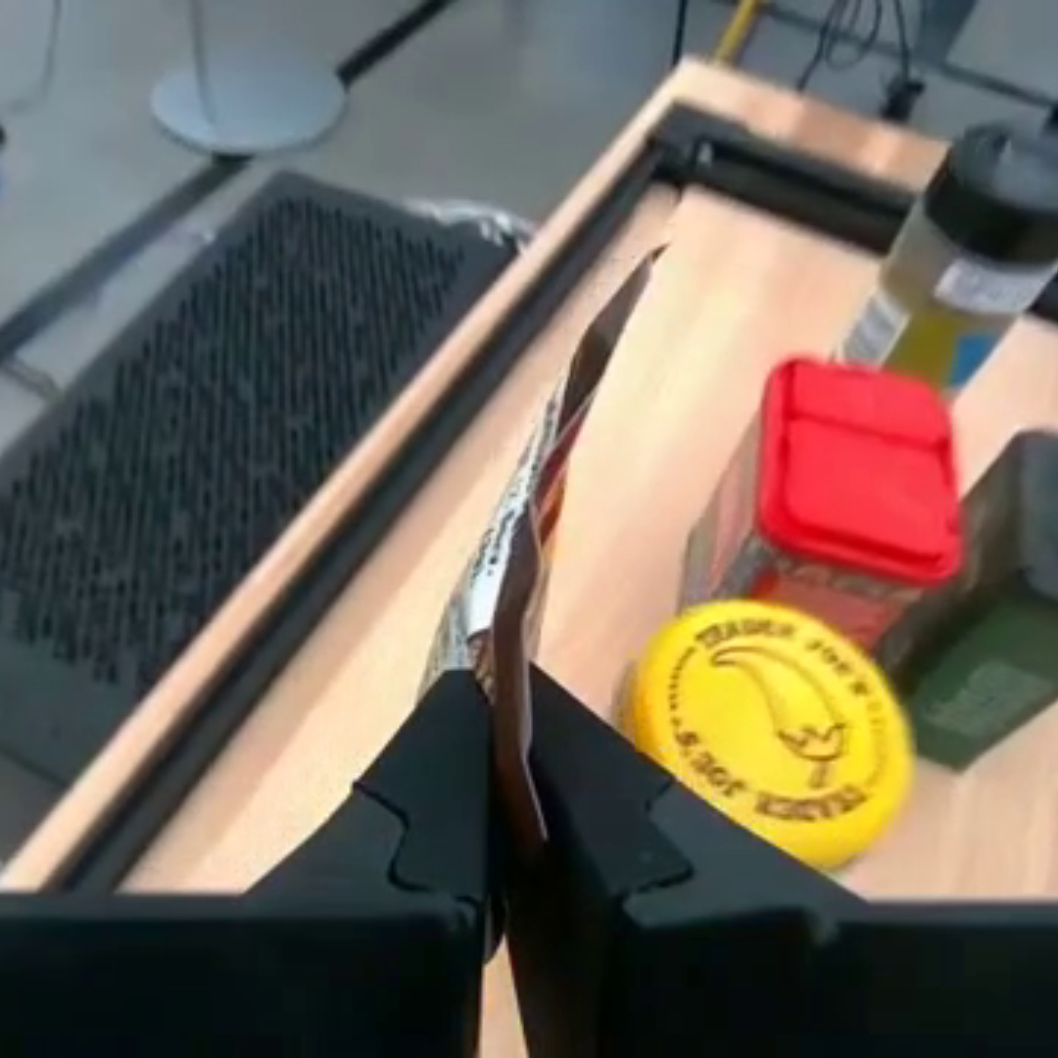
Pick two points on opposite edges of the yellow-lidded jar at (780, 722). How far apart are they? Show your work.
True size ~ 4.6 cm
Edges: (660, 634), (897, 808)
Apparent size = sqrt((897 - 660)**2 + (808 - 634)**2) = 294 px
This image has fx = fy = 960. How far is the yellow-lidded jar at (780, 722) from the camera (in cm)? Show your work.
Distance from the camera = focal length * true size / apparent size = 960 * 4.6 / 294 = 15.0 cm
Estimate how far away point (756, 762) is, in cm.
15.5
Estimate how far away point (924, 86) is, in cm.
205.5
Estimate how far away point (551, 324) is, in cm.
58.8
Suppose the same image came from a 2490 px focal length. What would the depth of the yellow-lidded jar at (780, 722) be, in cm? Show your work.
Distance from the camera = focal length * true size / apparent size = 2490 * 4.6 / 294 = 39.0 cm
